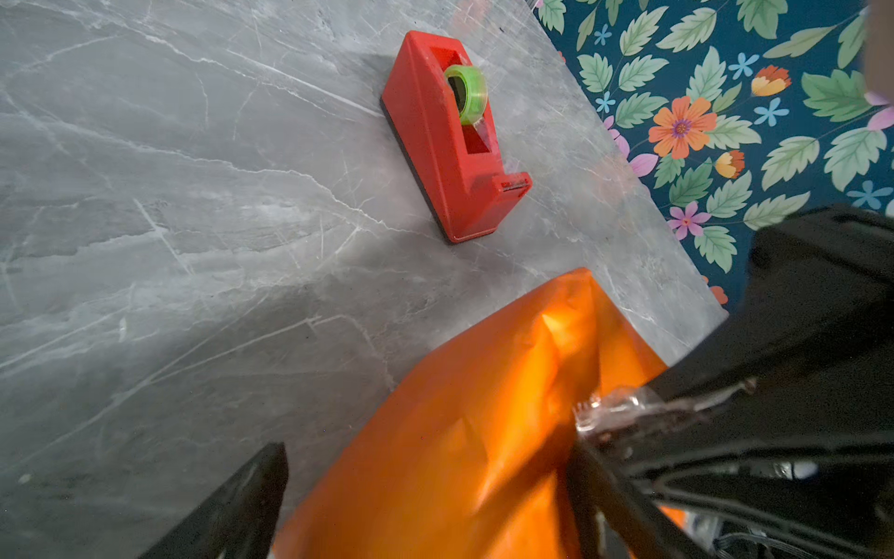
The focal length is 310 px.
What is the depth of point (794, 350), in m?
0.072
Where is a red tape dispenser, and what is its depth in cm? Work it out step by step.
Location: (436, 105)
Edge pixels: (405, 153), (490, 113)
Apparent size = √((490 − 405)² + (153 − 113)²) = 94 px
Actual size ≈ 7.8 cm
Distance from the camera = focal length × actual size ÷ apparent size = 310 × 7.8 ÷ 94 = 25.7 cm
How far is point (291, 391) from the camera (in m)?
0.176
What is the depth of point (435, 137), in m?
0.250
